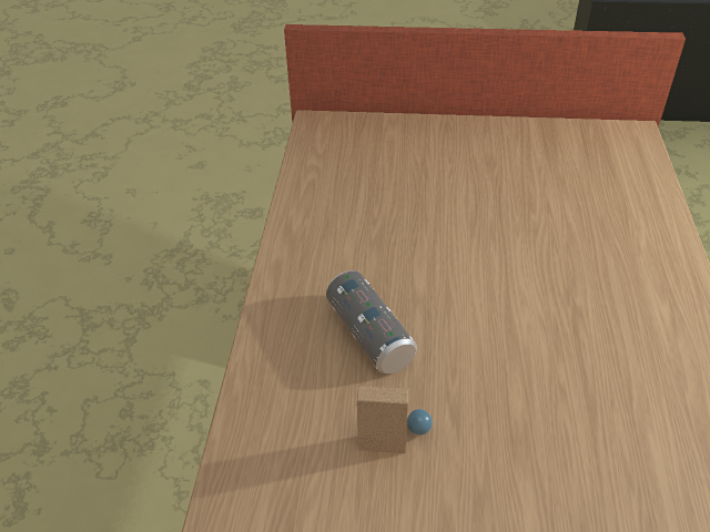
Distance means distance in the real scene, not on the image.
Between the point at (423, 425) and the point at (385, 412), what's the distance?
2.6 inches
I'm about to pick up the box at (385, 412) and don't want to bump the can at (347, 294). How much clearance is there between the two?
2.9 inches
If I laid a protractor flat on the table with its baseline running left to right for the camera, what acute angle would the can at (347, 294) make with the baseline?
62°
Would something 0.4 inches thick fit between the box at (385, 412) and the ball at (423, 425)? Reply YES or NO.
NO
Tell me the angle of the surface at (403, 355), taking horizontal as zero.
90°
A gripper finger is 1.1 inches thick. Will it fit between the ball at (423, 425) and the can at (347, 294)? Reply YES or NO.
YES
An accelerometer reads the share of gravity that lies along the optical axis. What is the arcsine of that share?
43°
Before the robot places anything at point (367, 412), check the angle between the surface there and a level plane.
90°
